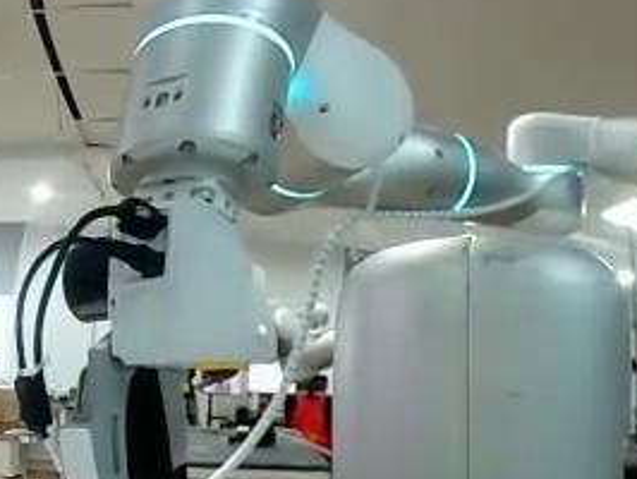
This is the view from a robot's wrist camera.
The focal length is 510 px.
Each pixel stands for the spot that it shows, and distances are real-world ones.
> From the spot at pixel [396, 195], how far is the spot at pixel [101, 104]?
126.7 inches
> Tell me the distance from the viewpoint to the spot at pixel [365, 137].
13.7 inches
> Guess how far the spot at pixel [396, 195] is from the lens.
19.3 inches
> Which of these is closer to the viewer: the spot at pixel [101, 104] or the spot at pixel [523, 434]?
The spot at pixel [523, 434]
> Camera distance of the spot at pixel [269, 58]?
10.5 inches
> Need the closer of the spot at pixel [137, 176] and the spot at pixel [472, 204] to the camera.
The spot at pixel [137, 176]
